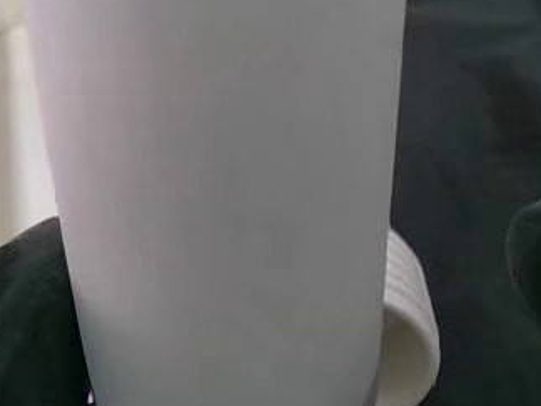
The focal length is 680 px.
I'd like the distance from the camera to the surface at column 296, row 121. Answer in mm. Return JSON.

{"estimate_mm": 60}

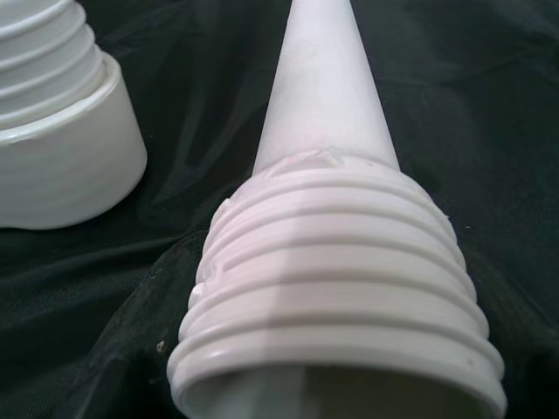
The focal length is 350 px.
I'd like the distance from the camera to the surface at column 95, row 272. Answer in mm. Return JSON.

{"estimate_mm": 104}

